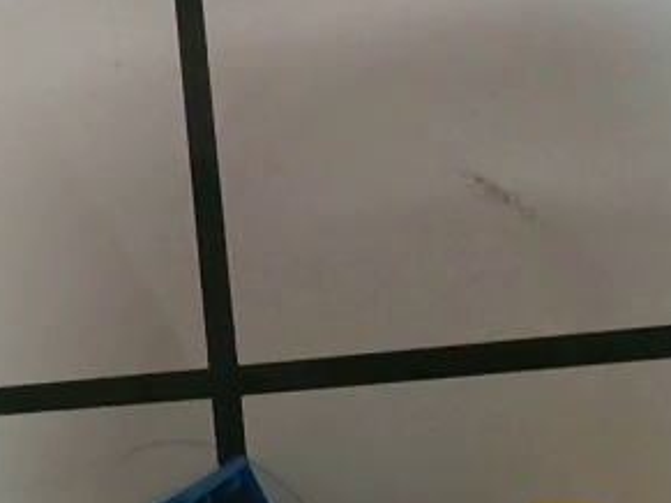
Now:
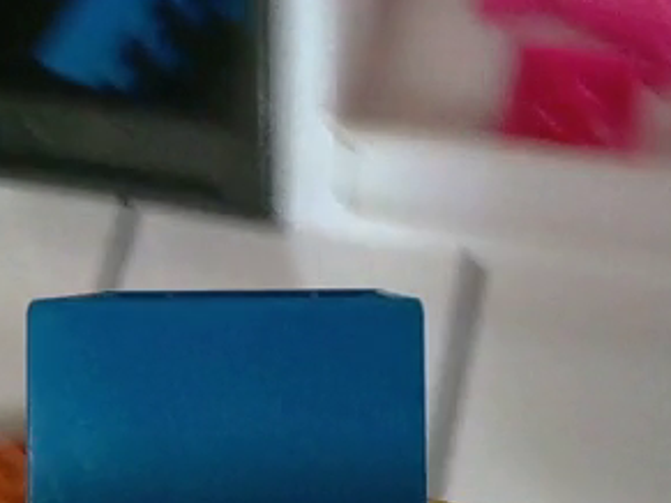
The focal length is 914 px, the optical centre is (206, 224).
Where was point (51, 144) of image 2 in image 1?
out of view
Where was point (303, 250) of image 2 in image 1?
out of view
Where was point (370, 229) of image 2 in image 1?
out of view
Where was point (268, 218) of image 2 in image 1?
out of view
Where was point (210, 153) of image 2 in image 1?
out of view
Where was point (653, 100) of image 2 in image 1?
out of view
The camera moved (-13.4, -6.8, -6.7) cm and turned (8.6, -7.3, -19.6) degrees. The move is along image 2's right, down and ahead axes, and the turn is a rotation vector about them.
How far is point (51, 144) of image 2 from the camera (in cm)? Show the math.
In image 1: out of view, so can't triangulate
Depth ≈ 24.3 cm
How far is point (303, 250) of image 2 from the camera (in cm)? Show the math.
In image 1: out of view, so can't triangulate
Depth ≈ 25.4 cm
